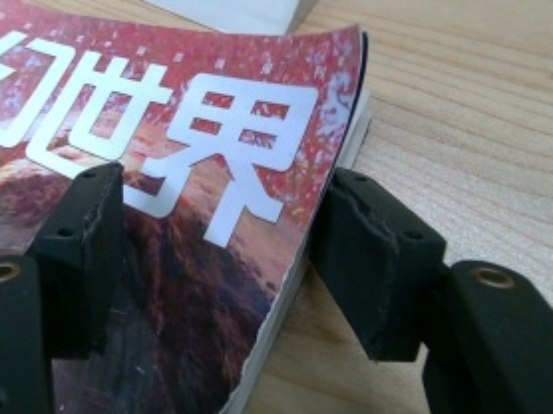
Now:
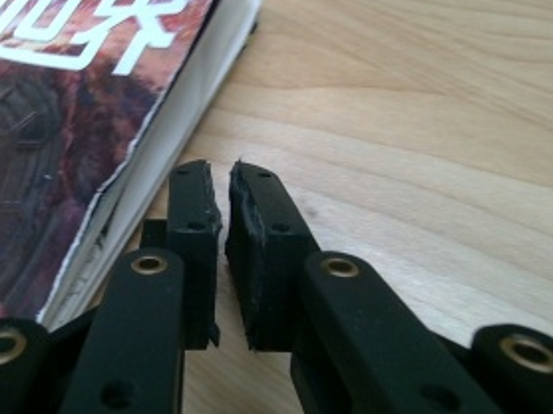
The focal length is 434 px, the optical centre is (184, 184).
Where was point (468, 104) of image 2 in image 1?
out of view
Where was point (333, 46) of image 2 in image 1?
hidden
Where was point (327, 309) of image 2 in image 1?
on the gripper
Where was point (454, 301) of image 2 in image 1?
out of view
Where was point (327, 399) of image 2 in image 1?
on the gripper
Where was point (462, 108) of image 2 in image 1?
out of view
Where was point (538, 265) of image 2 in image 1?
out of view
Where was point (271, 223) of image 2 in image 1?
on the gripper
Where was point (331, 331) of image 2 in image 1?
on the gripper
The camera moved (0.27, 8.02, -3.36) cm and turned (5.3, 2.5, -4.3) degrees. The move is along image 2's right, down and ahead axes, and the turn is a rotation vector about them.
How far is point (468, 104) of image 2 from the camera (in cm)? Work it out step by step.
Match in image 1: out of view, so can't triangulate
Depth by eye ≈ 12.4 cm
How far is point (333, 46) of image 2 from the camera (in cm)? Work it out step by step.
Match in image 1: hidden, so can't triangulate
Depth by eye ≈ 14.1 cm
